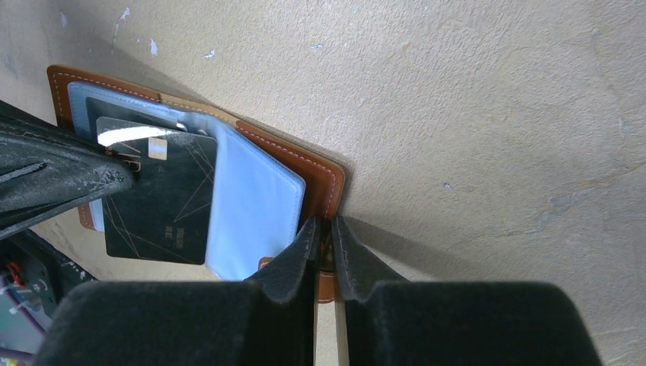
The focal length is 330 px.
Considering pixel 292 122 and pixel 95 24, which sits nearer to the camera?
pixel 292 122

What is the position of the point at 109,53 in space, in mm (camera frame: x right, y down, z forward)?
(-120, -73, 178)

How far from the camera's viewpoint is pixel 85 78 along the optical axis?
15.8 cm

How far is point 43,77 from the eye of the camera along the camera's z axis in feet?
0.707

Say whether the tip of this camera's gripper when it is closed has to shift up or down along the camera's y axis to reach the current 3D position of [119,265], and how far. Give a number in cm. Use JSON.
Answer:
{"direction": "down", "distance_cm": 4.9}

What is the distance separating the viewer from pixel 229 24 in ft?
0.452

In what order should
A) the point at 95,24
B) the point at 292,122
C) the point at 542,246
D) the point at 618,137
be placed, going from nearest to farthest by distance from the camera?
the point at 618,137, the point at 542,246, the point at 292,122, the point at 95,24

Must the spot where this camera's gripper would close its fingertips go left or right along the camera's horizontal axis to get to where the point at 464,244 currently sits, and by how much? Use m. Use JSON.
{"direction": "right", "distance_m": 0.054}

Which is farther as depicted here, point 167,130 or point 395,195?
point 167,130

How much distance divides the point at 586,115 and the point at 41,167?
8.32 inches

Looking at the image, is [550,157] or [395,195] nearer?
[550,157]

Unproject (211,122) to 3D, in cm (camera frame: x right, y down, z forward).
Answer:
(-5.6, -3.1, 15.6)

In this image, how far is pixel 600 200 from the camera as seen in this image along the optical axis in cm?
10.3

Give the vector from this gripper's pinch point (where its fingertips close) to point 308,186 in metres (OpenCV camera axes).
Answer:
(-0.008, -0.016, -0.004)

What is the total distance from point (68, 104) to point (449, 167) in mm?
182

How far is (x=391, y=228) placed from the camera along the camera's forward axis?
0.141 m

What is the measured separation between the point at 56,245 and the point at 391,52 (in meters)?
0.365

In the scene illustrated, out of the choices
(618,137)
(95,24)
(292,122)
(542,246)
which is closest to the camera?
(618,137)

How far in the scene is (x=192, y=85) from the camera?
159mm

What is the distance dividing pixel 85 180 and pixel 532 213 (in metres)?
0.190

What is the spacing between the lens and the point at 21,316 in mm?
417

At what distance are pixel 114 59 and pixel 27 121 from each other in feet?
0.174

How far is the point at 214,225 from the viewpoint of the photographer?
18.1 centimetres

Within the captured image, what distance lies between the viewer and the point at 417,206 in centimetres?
13.1

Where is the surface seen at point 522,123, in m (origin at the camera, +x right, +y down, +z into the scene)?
(0.061, -0.021, 0.104)

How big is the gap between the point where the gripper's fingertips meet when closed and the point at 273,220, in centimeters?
2.5

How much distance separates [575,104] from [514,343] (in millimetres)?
94
